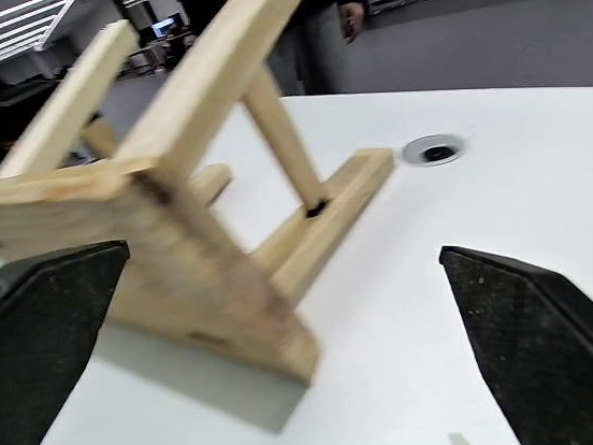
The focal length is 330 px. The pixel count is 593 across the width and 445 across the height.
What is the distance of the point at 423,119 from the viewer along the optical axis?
0.371 m

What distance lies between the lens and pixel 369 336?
186mm

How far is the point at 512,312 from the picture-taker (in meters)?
0.070

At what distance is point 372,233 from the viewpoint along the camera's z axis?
0.251 meters

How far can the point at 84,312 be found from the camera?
0.077 meters

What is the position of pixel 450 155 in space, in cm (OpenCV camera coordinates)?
(13.9, -6.0, 30.1)

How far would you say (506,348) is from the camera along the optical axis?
0.072m

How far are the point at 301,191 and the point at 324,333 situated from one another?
0.109m

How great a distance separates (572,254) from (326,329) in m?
0.145

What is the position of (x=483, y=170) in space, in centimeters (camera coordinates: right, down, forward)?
(15.1, -4.2, 27.0)

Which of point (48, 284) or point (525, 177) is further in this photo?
point (525, 177)

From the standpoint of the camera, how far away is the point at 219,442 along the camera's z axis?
166 mm

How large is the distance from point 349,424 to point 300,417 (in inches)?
0.99

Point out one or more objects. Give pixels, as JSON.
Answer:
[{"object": "crossbar", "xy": [283, 151]}]

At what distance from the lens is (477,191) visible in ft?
0.829

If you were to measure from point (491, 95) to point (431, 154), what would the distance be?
12.6cm

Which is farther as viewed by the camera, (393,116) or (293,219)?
(393,116)

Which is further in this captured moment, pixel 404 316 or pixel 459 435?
pixel 404 316
